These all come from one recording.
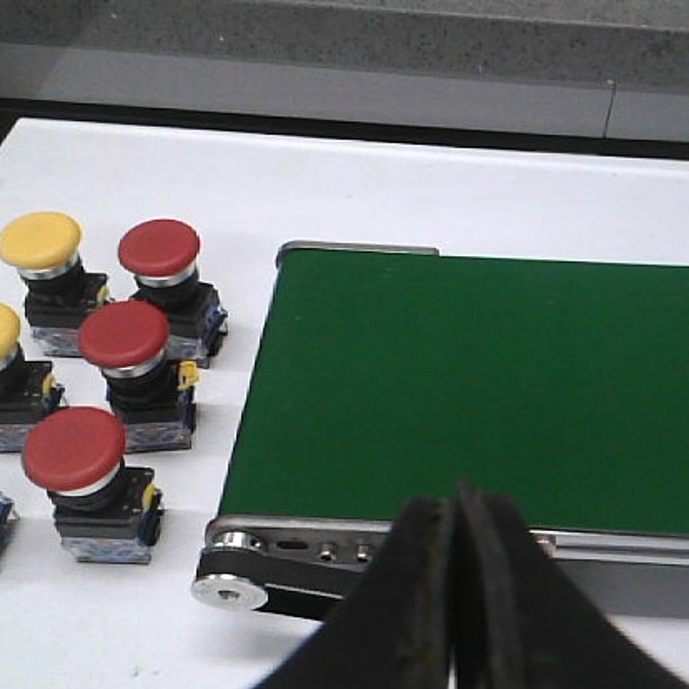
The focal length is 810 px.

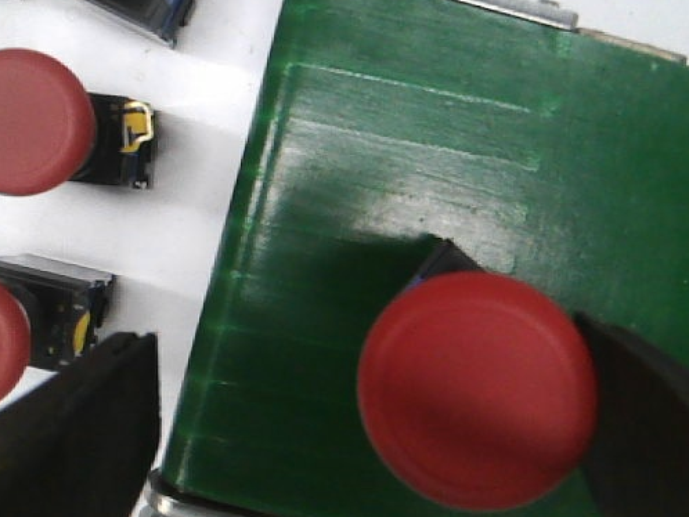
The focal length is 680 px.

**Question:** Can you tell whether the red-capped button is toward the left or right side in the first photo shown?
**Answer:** left

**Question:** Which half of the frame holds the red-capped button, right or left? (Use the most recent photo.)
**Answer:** right

